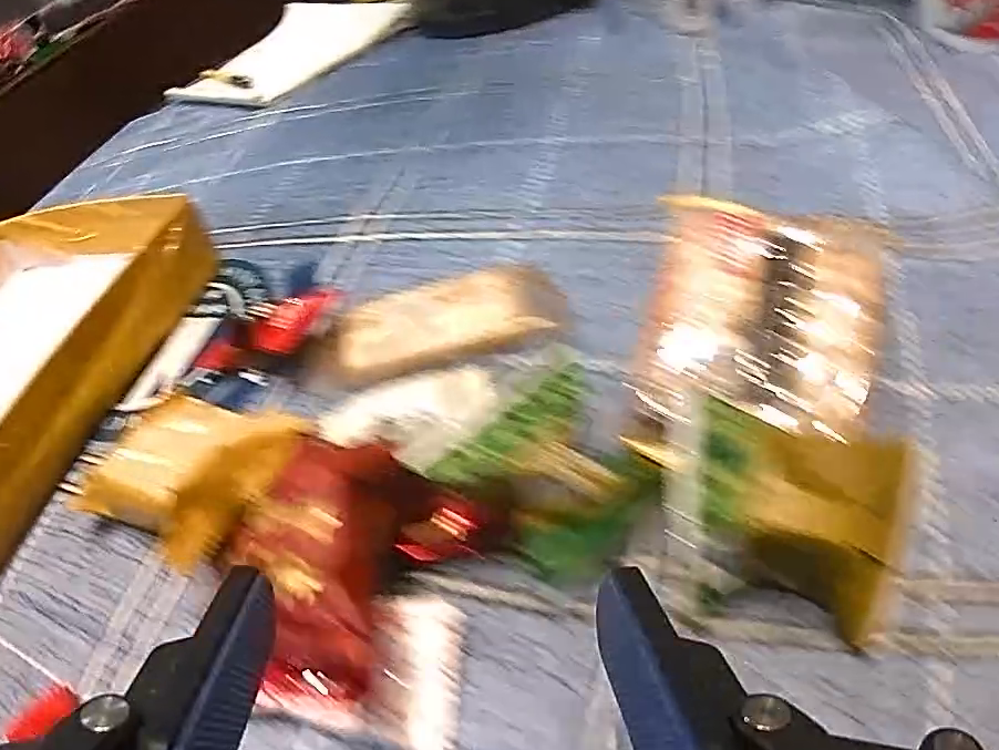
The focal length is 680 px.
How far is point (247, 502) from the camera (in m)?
0.204
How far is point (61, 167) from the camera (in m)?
1.240
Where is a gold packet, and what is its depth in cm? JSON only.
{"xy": [507, 306], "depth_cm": 23.6}
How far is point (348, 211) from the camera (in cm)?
33.2
